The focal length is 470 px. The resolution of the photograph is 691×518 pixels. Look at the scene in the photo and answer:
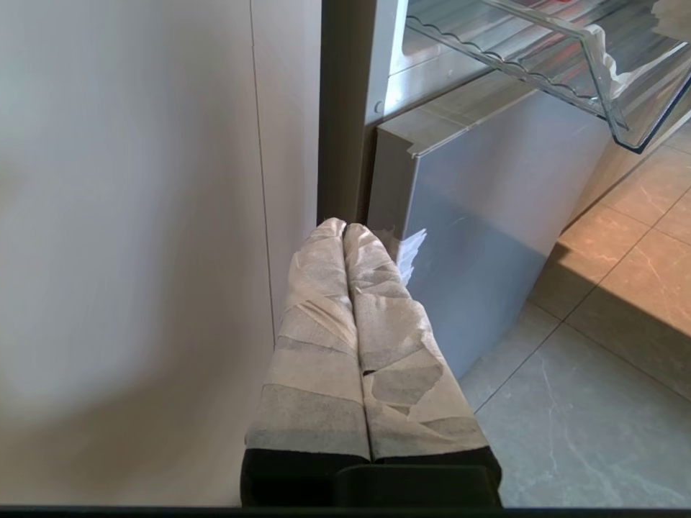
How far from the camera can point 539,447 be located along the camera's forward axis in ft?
3.395

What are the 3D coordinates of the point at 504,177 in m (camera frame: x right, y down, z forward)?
(0.185, -0.096, 0.573)

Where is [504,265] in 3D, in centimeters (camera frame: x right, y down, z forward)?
(26.3, 1.2, 81.5)

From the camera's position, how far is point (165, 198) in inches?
12.91

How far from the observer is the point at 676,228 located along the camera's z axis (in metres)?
1.561

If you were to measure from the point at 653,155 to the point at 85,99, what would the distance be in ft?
6.757

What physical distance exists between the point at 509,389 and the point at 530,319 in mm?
231

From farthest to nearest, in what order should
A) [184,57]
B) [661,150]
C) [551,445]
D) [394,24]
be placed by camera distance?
[661,150]
[551,445]
[394,24]
[184,57]

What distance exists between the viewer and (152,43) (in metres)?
0.264

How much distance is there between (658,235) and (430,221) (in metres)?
1.366

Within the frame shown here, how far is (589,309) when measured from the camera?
4.302 feet

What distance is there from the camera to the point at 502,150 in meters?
0.524

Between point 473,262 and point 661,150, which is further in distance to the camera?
point 661,150

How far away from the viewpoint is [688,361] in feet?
3.985

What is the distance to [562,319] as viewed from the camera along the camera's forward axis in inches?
50.45

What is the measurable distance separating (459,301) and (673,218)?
123.7 centimetres

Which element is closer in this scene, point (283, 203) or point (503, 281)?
point (283, 203)

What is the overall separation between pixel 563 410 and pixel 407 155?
3.040 ft

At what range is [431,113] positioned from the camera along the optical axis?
45.1 centimetres

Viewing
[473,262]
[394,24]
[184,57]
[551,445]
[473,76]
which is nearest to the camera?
[184,57]

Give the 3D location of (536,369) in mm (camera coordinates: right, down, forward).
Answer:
(456, 267, 1170)

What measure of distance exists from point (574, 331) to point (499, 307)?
40.6 centimetres

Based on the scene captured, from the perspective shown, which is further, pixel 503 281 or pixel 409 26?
pixel 503 281
